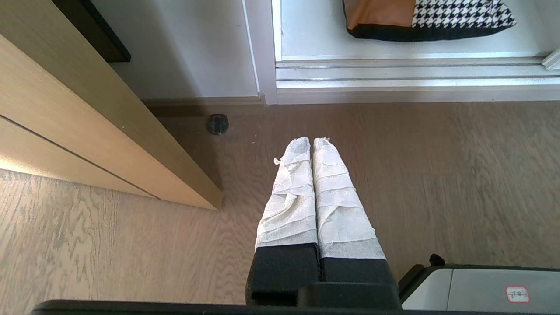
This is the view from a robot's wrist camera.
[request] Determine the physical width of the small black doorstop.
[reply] 6.3 cm
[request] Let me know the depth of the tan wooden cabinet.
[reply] 31.1 cm
